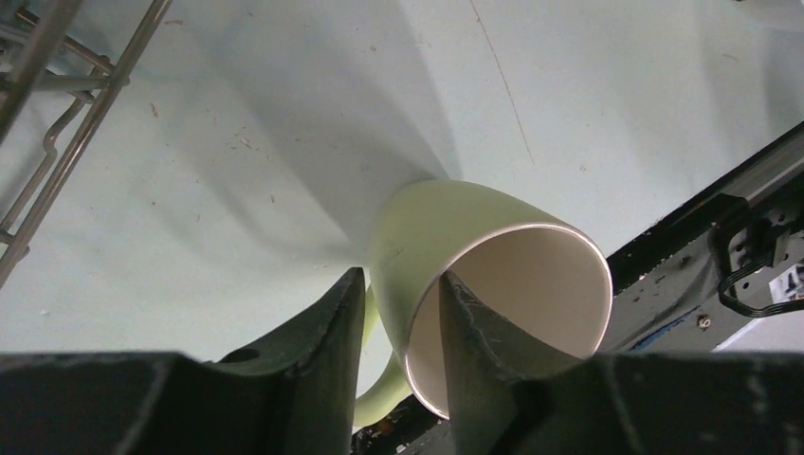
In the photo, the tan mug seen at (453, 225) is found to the right of the gripper.
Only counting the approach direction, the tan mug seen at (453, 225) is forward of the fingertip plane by 1.0 cm.
